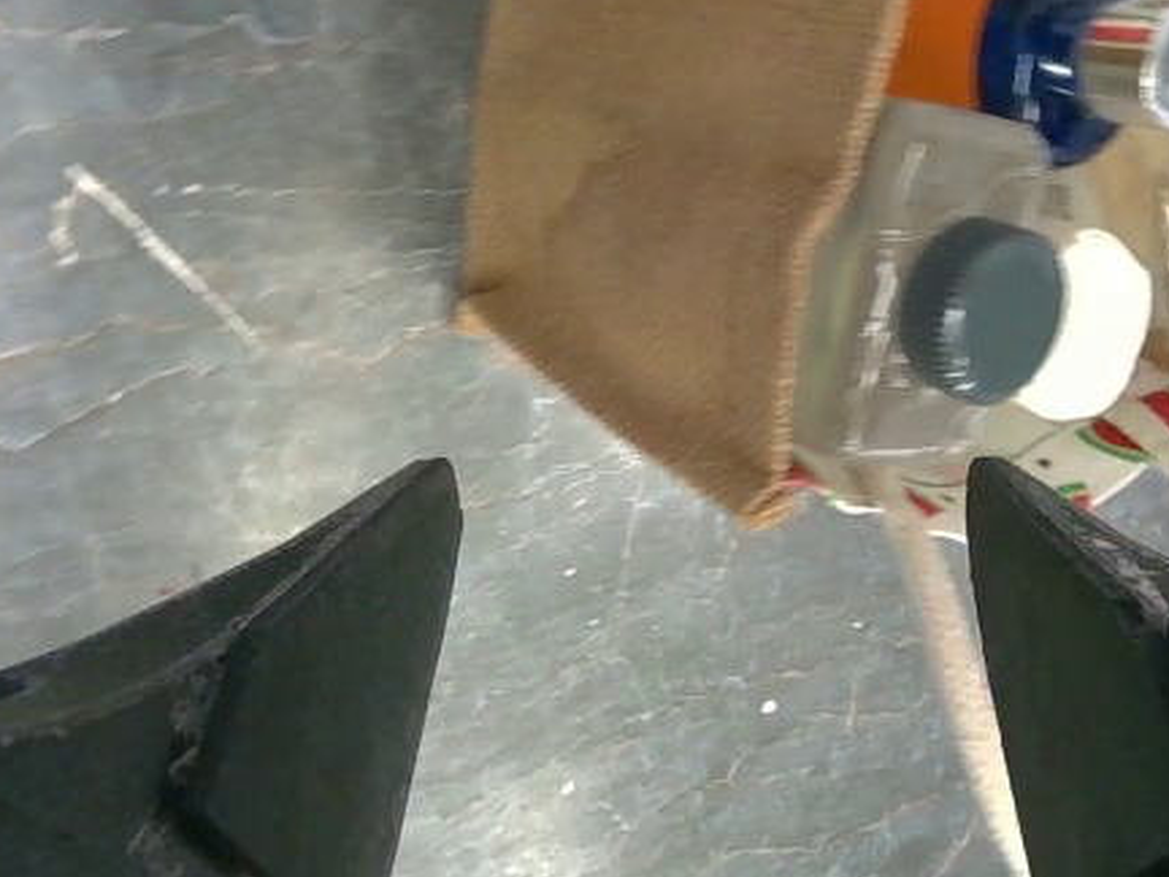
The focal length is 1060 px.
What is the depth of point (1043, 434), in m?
0.315
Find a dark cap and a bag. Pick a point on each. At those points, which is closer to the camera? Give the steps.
Dark cap: pixel (986, 288), depth ≈ 19.4 cm
Bag: pixel (691, 39), depth ≈ 24.5 cm
Depths: 19.4 < 24.5
Answer: dark cap
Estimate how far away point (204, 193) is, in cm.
28.0
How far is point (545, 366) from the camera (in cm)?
28.3
